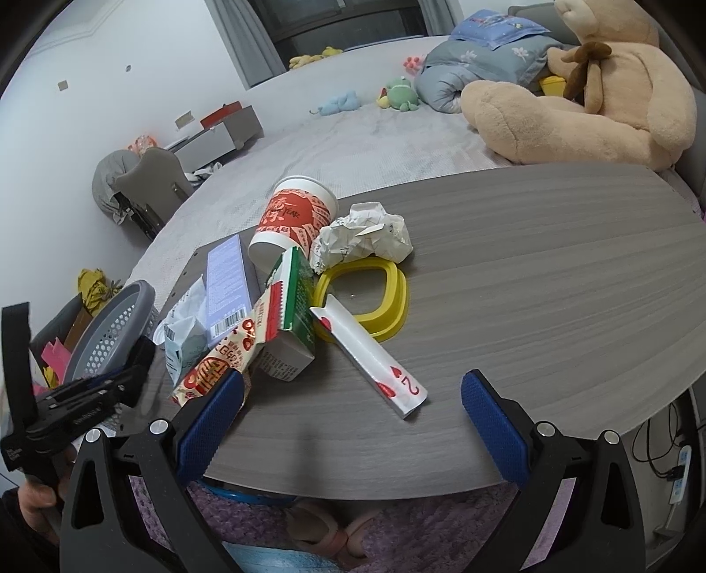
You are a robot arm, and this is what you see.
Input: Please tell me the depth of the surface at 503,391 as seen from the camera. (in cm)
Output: 12.6
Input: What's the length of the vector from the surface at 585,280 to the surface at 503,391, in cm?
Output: 11.1
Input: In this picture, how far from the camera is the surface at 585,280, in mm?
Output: 146
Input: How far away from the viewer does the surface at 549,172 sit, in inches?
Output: 9.6
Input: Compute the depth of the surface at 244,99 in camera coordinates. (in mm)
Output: 1330
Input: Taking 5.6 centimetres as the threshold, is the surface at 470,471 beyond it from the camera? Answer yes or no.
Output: Yes.
